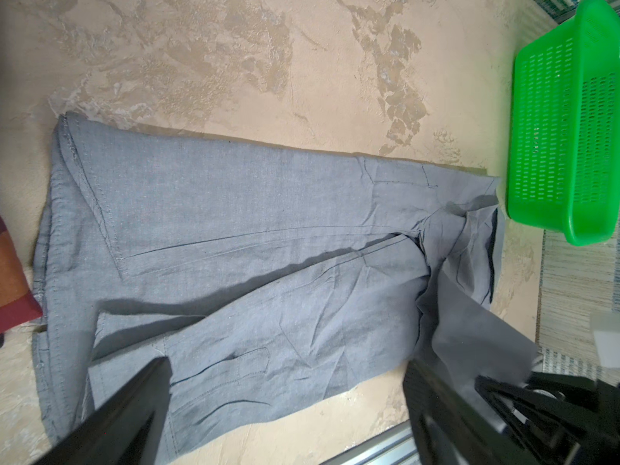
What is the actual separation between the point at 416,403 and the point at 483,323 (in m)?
0.282

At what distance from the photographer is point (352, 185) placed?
317 millimetres

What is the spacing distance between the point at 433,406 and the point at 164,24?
0.290 meters

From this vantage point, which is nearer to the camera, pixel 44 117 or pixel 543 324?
pixel 44 117

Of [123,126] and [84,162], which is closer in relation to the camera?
[84,162]

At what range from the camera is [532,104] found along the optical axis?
1.599ft

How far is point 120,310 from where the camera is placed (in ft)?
0.646

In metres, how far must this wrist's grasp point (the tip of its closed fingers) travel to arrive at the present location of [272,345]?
0.191

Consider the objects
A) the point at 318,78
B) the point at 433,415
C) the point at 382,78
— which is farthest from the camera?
the point at 382,78

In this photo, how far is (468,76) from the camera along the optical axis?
445 mm

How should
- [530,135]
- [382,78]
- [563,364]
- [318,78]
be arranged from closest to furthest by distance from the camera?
[318,78] < [382,78] < [530,135] < [563,364]

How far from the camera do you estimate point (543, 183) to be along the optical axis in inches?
18.89

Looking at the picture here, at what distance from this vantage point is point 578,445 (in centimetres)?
22.5

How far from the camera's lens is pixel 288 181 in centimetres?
27.2

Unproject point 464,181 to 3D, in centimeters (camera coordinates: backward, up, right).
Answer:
(-43.4, 7.6, 24.1)

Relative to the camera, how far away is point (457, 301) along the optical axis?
34.7cm

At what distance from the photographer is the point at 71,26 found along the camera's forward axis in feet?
0.558

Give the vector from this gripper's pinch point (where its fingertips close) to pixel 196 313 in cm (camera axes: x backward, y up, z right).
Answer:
(-13.4, -2.0, -9.4)

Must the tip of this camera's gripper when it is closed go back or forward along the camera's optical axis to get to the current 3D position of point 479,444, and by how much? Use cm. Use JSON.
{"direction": "back", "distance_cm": 3.0}

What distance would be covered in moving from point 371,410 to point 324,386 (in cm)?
11.9

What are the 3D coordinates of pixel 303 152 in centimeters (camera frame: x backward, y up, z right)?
(-28.0, 8.2, -0.9)

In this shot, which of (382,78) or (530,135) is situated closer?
(382,78)

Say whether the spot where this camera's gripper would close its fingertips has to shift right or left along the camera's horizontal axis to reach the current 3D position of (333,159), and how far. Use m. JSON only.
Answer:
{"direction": "right", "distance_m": 0.035}

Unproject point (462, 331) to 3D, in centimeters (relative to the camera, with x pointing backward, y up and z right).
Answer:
(-33.5, -11.1, 18.1)

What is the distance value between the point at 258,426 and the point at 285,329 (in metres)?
0.100

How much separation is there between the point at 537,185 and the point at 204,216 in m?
0.556

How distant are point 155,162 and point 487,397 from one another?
369 millimetres
